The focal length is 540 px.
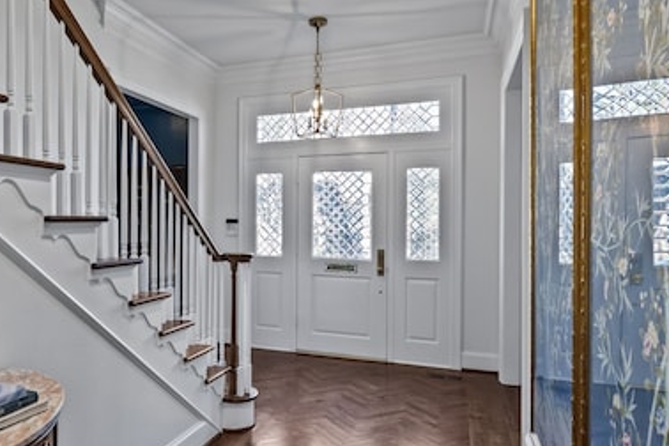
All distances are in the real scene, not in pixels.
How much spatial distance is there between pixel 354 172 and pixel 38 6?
3.19m

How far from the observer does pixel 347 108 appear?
532 cm

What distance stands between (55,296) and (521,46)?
2.83 m

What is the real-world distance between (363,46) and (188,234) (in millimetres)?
2911

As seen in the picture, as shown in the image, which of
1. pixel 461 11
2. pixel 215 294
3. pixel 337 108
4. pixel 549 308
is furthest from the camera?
pixel 337 108

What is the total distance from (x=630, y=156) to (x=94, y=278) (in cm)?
186

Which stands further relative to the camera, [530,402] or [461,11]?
[461,11]

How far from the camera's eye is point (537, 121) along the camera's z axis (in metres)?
2.68

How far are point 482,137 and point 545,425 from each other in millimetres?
2971

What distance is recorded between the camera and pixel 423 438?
3398mm

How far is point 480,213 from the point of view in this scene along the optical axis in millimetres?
4948

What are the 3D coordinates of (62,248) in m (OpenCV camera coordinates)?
(-1.04, 0.10, 1.93)

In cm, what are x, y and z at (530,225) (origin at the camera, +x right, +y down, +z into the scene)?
(94, 2, 282)

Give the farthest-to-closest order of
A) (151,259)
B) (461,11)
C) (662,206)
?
(461,11) → (151,259) → (662,206)

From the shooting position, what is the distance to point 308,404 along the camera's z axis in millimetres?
3903

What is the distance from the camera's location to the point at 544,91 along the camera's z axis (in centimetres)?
248

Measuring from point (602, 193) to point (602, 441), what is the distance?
66 centimetres

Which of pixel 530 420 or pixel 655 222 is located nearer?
pixel 655 222

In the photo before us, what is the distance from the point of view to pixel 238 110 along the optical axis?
5.56 metres

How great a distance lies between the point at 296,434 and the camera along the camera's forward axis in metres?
3.32

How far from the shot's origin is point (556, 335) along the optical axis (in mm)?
2134

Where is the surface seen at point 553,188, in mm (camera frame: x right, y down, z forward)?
(825, -131, 2234)

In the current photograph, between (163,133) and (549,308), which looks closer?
(549,308)
